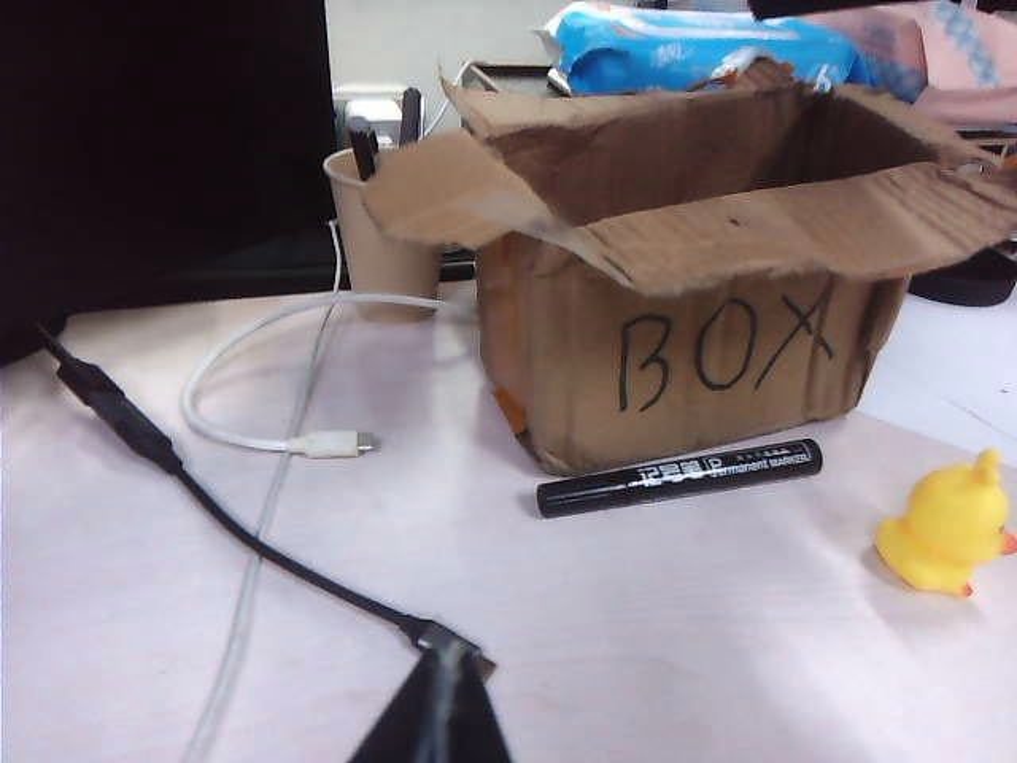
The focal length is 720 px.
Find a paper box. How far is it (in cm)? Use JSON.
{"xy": [701, 258], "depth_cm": 23.9}
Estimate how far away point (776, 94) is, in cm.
37.7
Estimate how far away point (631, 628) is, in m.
0.268
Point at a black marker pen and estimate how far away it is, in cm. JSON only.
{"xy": [676, 477], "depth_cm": 32.2}
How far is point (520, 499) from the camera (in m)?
0.324
